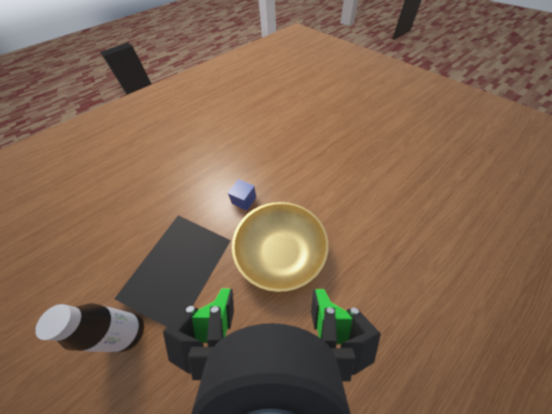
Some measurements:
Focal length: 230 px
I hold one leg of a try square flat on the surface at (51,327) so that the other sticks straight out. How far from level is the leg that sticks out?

90°

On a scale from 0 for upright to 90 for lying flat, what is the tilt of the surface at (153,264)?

78°

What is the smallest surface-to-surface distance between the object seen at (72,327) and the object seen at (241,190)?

22 centimetres

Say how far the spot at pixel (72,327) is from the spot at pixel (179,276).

14 centimetres

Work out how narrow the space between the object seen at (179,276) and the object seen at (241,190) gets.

6 centimetres

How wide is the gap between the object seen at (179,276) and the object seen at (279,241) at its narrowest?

3 centimetres

